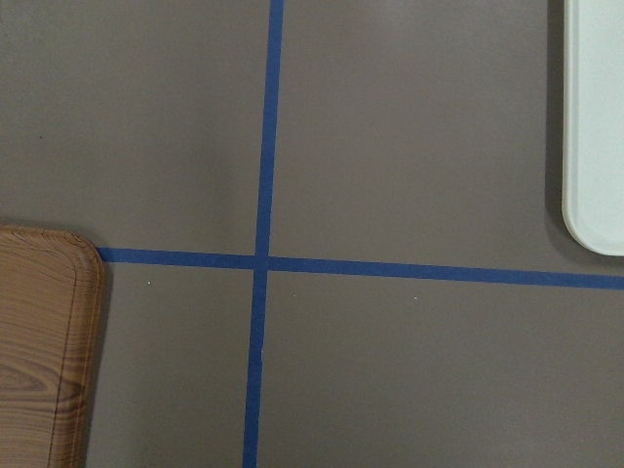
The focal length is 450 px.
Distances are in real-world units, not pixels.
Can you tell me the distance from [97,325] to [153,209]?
9.0 centimetres

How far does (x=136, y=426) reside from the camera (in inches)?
12.43

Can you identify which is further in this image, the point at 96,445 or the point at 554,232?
the point at 554,232

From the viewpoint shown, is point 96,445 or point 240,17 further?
point 240,17

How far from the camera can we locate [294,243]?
329 millimetres

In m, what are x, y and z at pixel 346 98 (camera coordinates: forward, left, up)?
(0.336, -0.025, 0.102)

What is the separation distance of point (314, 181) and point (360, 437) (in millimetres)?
185

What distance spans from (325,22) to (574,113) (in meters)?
0.198

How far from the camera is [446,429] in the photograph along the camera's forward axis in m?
0.323

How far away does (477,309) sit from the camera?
0.330 meters

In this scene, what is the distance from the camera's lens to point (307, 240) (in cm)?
32.9

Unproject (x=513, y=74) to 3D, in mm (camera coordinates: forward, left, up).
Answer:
(341, -151, 122)

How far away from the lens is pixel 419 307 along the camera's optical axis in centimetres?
32.8

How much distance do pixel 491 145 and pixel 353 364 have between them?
0.624 feet

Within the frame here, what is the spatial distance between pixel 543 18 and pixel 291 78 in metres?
0.199

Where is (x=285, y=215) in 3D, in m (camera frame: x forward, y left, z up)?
(0.329, 0.020, 0.015)

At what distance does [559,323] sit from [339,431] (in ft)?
0.583

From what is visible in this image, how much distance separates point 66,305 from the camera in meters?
0.306

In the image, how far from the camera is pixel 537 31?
34.4 cm

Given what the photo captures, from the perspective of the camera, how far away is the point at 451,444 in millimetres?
323
